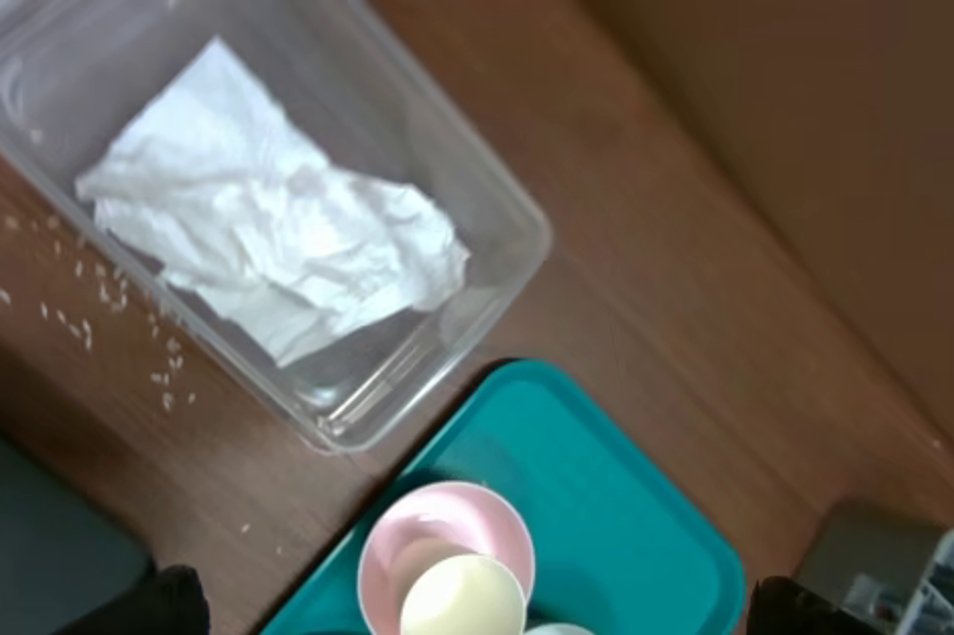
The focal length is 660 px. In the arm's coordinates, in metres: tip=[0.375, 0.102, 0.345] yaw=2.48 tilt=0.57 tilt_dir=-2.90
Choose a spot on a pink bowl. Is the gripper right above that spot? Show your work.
Pink bowl: at (452, 517)
Where the gripper would land: (273, 407)
Error right in the image ≈ 0.112 m
Error up in the image ≈ -0.072 m
Image right, in the arm's axes = (cos(yaw), sin(yaw)) = (cos(2.48), sin(2.48)) = (-0.789, 0.614)
Image up, in the arm's axes = (-sin(yaw), cos(yaw)) = (-0.614, -0.789)
Move = error right × image right + error up × image up = 0.112 × (-0.789, 0.614) + (-0.072) × (-0.614, -0.789) = (-0.044, 0.126) m
New position = tip + move = (0.375, 0.102) + (-0.044, 0.126) = (0.331, 0.228) m
Distance to move = √((-0.044)² + 0.126²) = 0.133 m
Lined up (within 0.02 m)? 0.133 ≥ 0.02, so no
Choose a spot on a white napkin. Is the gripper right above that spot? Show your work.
White napkin: at (312, 247)
Where the gripper would land: (273, 407)
Error right in the image ≈ 0.018 m
Error up in the image ≈ 0.100 m
Image right, in the arm's axes = (cos(yaw), sin(yaw)) = (cos(2.48), sin(2.48)) = (-0.789, 0.614)
Image up, in the arm's axes = (-sin(yaw), cos(yaw)) = (-0.614, -0.789)
Move = error right × image right + error up × image up = 0.018 × (-0.789, 0.614) + 0.100 × (-0.614, -0.789) = (-0.076, -0.068) m
New position = tip + move = (0.375, 0.102) + (-0.076, -0.068) = (0.299, 0.034) m
Distance to move = √((-0.076)² + (-0.068)²) = 0.102 m
Lined up (within 0.02 m)? 0.102 ≥ 0.02, so no
